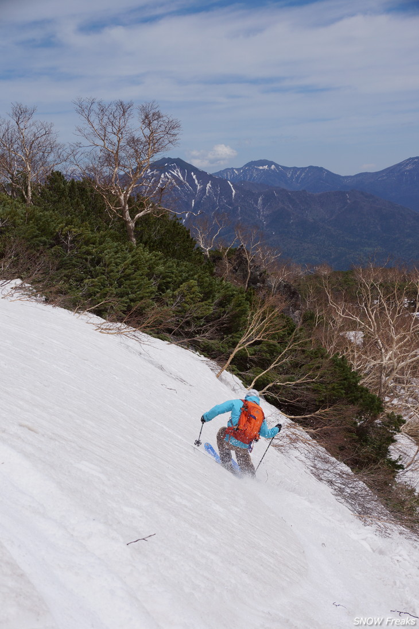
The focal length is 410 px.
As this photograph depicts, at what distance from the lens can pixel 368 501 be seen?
27.6 ft

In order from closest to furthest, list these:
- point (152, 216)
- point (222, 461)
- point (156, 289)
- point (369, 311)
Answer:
point (222, 461) → point (156, 289) → point (369, 311) → point (152, 216)

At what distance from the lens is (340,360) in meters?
15.5

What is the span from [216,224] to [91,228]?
22291 mm

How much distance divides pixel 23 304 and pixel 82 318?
1.46 meters

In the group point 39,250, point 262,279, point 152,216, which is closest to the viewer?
point 39,250

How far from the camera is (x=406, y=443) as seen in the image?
18016 mm

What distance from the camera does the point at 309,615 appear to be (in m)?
3.09

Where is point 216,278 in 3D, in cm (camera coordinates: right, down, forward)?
(30, -148, 1686)

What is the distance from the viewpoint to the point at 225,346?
13.7 m

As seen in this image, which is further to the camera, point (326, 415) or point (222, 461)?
point (326, 415)

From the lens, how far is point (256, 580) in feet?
10.0

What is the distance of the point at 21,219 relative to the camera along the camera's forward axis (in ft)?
38.9

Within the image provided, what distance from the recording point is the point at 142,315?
12.2 m

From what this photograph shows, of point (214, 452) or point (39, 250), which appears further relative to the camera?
point (39, 250)

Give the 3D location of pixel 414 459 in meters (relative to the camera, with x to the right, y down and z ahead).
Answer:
(7.04, 4.99, 13.94)

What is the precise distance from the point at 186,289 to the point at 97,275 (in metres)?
3.05

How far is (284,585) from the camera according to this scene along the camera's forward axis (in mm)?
3365

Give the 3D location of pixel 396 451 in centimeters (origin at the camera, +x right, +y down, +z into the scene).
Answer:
(746, 546, 1612)

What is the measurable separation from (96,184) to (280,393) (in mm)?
14451

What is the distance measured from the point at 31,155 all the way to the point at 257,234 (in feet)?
71.2

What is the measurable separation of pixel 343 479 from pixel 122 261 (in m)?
8.55

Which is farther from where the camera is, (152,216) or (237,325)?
(152,216)
